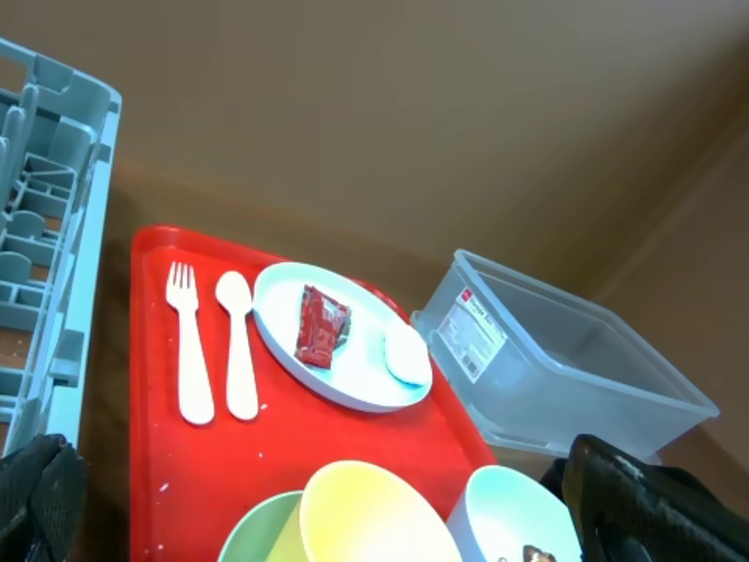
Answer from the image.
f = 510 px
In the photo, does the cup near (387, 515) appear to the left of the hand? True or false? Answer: false
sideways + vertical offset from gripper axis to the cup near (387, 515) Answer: right by 3 centimetres / down by 13 centimetres
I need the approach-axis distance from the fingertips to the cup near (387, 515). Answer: approx. 9 centimetres
